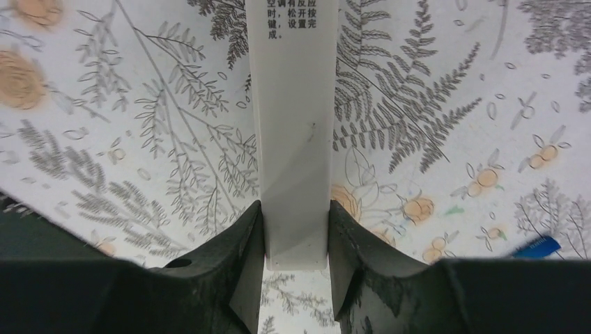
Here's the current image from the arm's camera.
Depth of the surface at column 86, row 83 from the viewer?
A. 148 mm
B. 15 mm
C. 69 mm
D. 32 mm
A.
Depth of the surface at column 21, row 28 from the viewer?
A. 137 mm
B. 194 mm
A.
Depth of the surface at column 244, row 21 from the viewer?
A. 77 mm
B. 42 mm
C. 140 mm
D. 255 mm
C.
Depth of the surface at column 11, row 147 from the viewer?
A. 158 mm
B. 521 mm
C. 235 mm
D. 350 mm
A.
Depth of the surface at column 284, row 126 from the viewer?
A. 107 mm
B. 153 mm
A.
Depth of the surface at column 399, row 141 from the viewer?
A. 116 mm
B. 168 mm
B.
